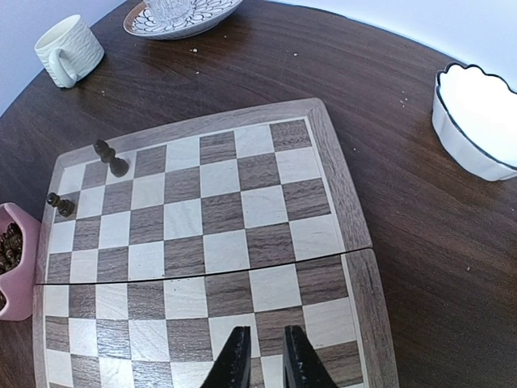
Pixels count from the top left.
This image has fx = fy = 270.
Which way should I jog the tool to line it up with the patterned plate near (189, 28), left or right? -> left
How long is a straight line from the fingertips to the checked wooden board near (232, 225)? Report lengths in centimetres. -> 10.6 cm
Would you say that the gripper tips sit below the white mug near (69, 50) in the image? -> yes
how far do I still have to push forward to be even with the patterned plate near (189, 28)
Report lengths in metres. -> 0.307 m
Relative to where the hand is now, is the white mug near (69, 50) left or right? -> left
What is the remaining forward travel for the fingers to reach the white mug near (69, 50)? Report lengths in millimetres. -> 293 mm
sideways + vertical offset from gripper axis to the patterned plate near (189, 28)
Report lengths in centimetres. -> left: 9.9 cm, then up: 16.0 cm
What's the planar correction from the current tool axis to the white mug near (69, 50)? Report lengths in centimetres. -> left: 28.9 cm, then up: 15.9 cm
